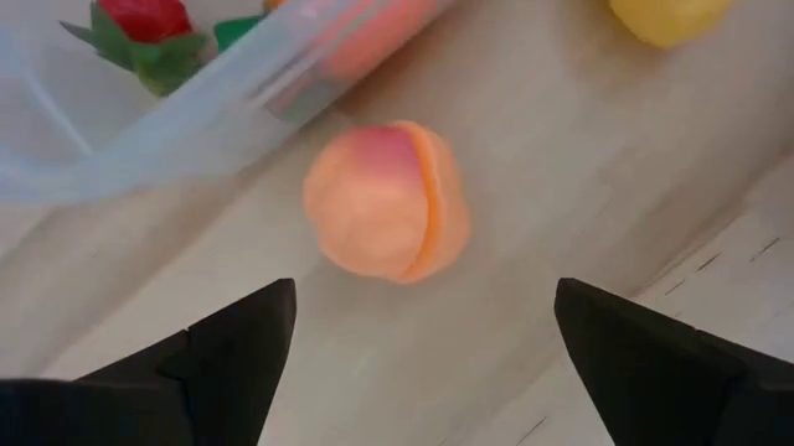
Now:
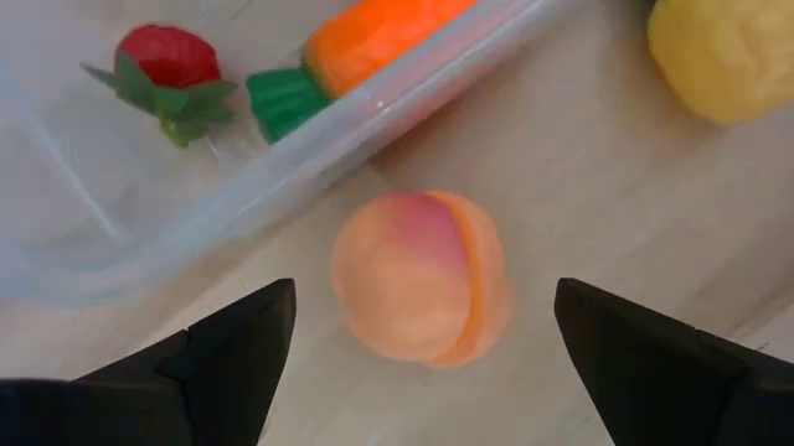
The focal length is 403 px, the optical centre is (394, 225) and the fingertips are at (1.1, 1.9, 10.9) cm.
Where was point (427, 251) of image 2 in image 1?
[387, 174]
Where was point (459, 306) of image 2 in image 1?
[418, 223]
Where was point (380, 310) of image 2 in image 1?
[348, 231]
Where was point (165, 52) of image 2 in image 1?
[137, 7]
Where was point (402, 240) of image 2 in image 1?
[365, 167]
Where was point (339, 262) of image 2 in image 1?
[311, 193]
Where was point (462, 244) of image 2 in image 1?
[419, 167]
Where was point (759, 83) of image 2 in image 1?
[685, 3]
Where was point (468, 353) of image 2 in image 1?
[429, 268]
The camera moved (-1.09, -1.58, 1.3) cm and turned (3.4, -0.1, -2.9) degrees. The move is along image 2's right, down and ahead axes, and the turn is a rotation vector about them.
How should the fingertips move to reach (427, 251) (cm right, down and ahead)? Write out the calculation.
Same point in image 1: (387, 174)
Lens distortion: small
Without the rotation = (387, 174) rotated by (-3.4, 0.1, 2.9) degrees = (390, 198)
Shift in y = 198 - 251 = -53 px
Pixels from centre = 198 - 225 = -27 px
Depth = (focal length × move down - pixels from centre × move ahead) / shift = (403 × (-1.58) - (-27) × 1.3) / (-53) = (-636.74 - (-35.1)) / (-53) = -601.64 / (-53) = 11.4 cm
Right of the camera = (x - centre x) × depth / focal length = (427 - 394) × 11.4 / 403 = 0.9 cm
Down from the camera = (y - centre y) × depth / focal length = (251 - 225) × 11.4 / 403 = 0.7 cm
Offset = (right, down, depth) - fingertips = (0.9, 0.7, 11.4) - (1.1, 1.9, 10.9) = (-0.2, -1.2, 0.5) cm
Between the fingers? maybe
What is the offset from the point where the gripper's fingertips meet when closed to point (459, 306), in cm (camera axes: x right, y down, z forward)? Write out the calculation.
Same point in image 1: (418, 223)
Lens distortion: small
Without the rotation = (418, 223) rotated by (-3.4, 0.1, 2.9) degrees = (418, 248)
Shift in y = 248 - 306 = -58 px
Pixels from centre = 248 - 225 = 23 px
Depth = (focal length × move down - pixels from centre × move ahead) / shift = (403 × (-1.58) - 23 × 1.3) / (-58) = (-636.74 - 29.9) / (-58) = -666.64 / (-58) = 11.5 cm
Right of the camera = (x - centre x) × depth / focal length = (459 - 394) × 11.5 / 403 = 1.9 cm
Down from the camera = (y - centre y) × depth / focal length = (306 - 225) × 11.5 / 403 = 2.3 cm
Offset = (right, down, depth) - fingertips = (1.9, 2.3, 11.5) - (1.1, 1.9, 10.9) = (0.8, 0.4, 0.6) cm
Between the fingers? yes
